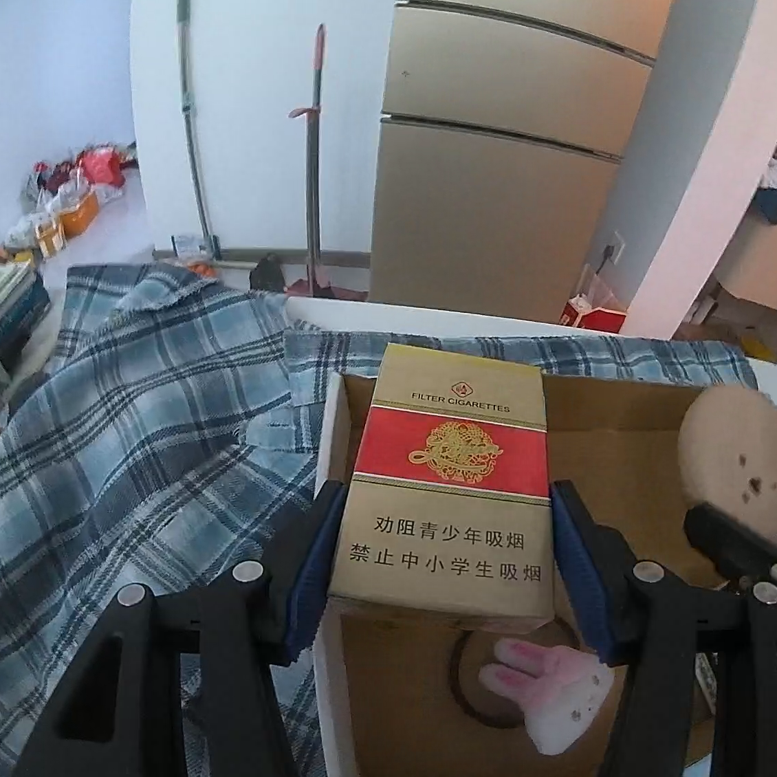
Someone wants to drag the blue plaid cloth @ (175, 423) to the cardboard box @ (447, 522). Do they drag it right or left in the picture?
right
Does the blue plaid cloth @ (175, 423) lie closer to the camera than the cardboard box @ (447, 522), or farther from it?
farther
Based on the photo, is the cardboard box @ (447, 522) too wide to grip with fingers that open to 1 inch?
Yes.
